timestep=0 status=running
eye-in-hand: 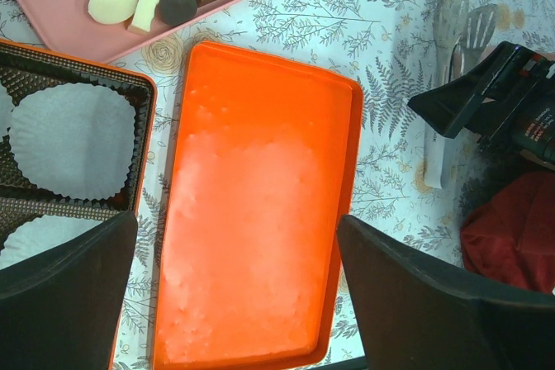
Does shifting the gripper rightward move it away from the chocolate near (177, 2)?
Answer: yes
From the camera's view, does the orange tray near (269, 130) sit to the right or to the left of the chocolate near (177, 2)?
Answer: right
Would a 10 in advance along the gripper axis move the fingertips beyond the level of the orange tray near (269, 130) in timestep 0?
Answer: yes
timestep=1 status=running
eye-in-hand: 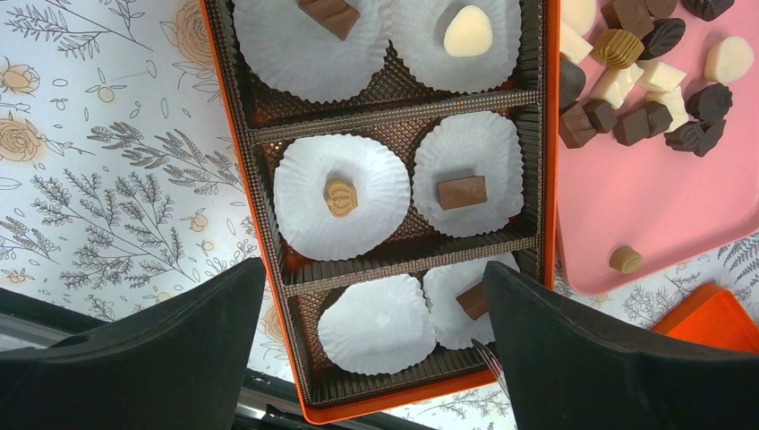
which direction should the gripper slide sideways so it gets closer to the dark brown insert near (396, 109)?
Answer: right
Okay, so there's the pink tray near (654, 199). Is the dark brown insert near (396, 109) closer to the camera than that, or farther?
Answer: closer
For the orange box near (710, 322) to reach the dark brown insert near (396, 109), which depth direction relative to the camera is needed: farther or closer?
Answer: closer
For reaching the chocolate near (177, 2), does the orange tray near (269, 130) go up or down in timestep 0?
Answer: up
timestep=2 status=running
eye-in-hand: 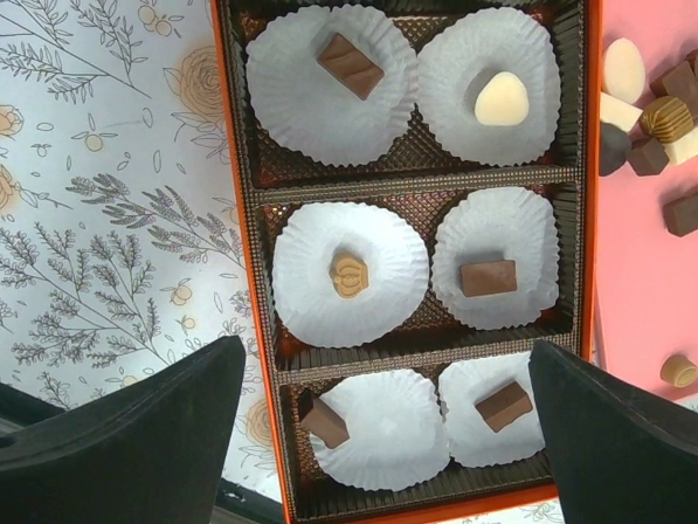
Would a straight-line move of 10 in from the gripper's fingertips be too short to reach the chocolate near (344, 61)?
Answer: no
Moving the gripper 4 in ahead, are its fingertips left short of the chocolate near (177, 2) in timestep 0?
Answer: yes
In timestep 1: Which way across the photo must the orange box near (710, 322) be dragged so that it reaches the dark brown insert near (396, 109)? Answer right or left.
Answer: left
